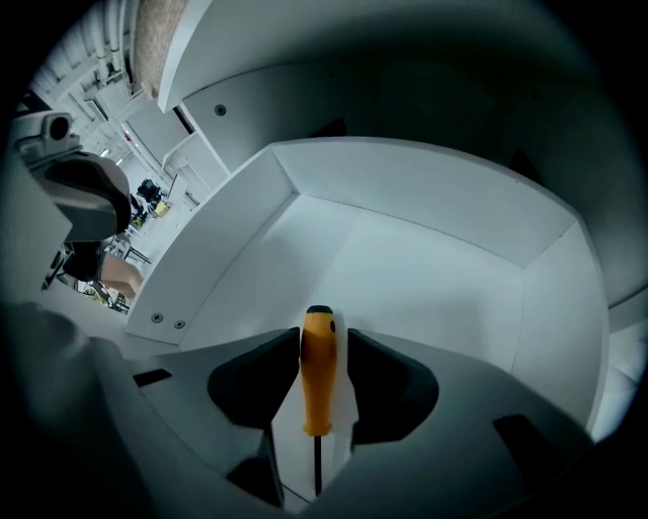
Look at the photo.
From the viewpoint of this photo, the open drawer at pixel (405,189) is 13.2 cm away.
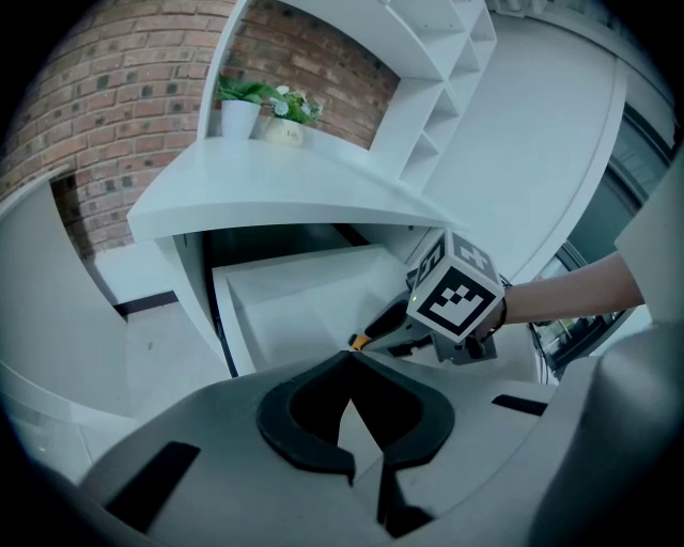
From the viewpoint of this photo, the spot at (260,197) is 8.4 cm away.
